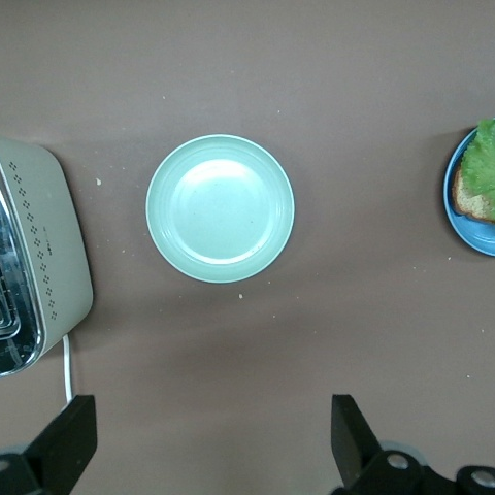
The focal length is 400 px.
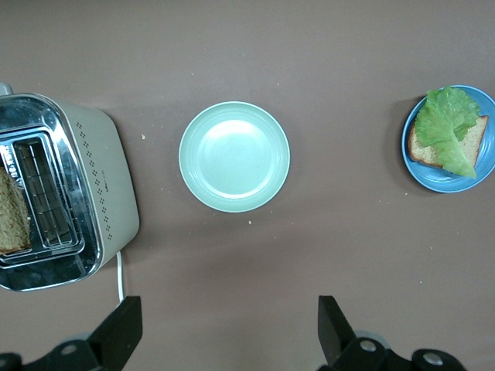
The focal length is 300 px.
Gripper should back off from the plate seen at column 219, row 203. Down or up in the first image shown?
down
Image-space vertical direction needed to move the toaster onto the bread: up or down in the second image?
down
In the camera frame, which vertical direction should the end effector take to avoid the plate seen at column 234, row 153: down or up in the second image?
down
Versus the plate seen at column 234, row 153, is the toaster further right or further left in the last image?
left
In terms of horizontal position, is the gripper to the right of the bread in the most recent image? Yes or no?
yes
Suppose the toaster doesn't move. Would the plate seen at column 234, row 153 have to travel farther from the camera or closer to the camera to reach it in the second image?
closer
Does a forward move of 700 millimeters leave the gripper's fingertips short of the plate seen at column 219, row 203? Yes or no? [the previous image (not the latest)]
no
